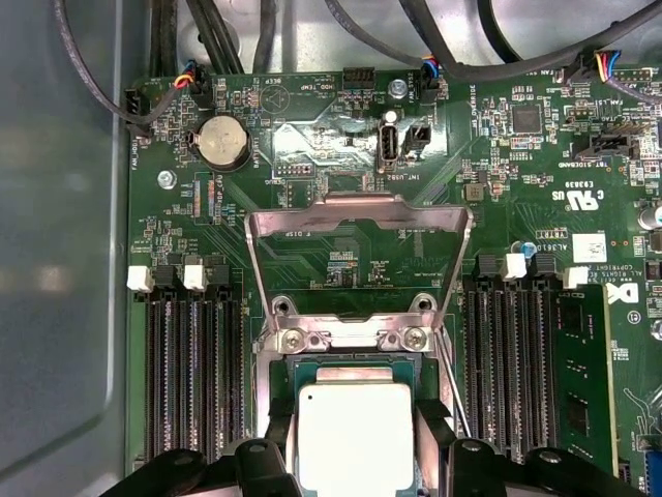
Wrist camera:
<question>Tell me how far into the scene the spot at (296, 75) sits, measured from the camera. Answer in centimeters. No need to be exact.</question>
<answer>The depth is 17 centimeters.</answer>
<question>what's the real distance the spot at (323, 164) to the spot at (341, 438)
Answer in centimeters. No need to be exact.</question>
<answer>It comes to 11 centimeters.</answer>
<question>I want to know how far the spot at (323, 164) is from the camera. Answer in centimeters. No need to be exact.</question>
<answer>I'd say 17 centimeters.</answer>
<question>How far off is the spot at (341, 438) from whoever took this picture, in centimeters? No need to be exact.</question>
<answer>The depth is 15 centimeters.</answer>
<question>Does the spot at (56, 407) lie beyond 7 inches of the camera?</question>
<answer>No.</answer>
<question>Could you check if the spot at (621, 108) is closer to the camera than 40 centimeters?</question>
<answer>Yes.</answer>
